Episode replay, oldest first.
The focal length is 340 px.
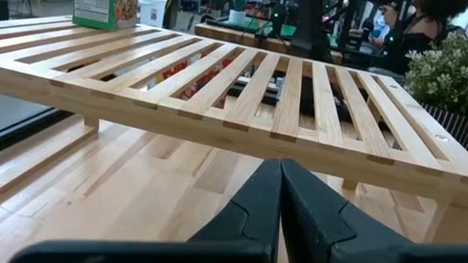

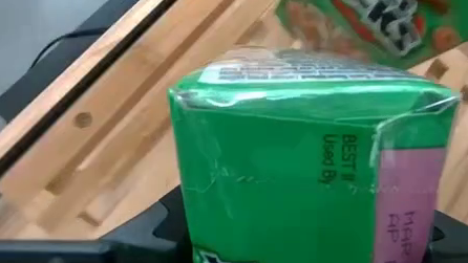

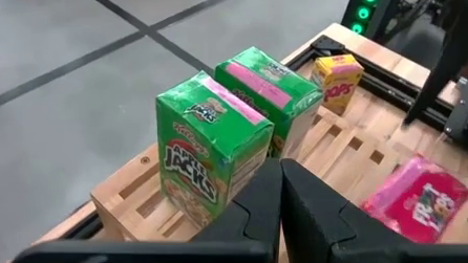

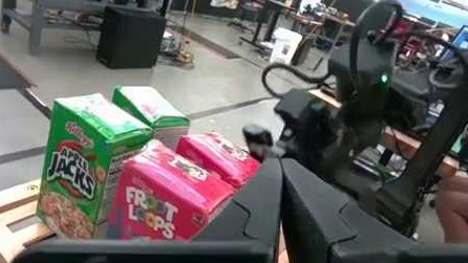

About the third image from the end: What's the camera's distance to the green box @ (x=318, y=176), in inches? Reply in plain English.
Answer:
In camera coordinates, the green box @ (x=318, y=176) has a depth of 2.1 inches.
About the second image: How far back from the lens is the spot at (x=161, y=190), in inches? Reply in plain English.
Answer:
The distance between the lens and the spot at (x=161, y=190) is 7.7 inches.
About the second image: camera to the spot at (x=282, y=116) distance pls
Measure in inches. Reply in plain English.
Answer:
The spot at (x=282, y=116) is at a depth of 2.0 inches.
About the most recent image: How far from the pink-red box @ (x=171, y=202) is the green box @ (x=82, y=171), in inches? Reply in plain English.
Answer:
The pink-red box @ (x=171, y=202) lies at a distance from the green box @ (x=82, y=171) of about 3.8 inches.
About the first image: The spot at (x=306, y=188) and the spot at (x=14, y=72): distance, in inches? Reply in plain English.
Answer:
A string stretched from the spot at (x=306, y=188) to the spot at (x=14, y=72) would measure 8.1 inches.
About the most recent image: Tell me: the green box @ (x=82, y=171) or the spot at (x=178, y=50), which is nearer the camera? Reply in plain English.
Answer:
When the green box @ (x=82, y=171) and the spot at (x=178, y=50) are compared by distance to the camera, the closer is the green box @ (x=82, y=171).
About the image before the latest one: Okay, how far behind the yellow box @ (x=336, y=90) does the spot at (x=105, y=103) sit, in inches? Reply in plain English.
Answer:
The depth gap between the yellow box @ (x=336, y=90) and the farther spot at (x=105, y=103) is 46.9 inches.
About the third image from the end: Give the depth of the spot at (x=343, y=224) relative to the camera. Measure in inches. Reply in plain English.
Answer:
The depth at the spot at (x=343, y=224) is 2.2 inches.
